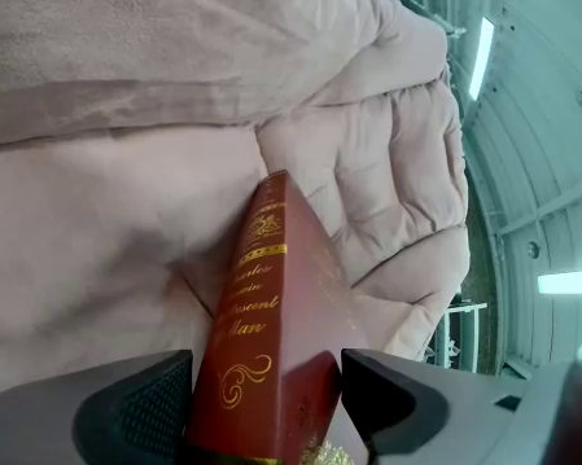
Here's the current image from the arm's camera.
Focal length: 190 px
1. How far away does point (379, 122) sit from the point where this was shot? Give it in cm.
approx. 34.5 cm
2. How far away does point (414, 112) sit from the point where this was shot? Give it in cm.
approx. 34.5 cm
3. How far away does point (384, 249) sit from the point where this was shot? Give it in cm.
approx. 41.0 cm
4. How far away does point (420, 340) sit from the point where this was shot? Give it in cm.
approx. 32.3 cm
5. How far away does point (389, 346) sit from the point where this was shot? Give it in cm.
approx. 27.4 cm
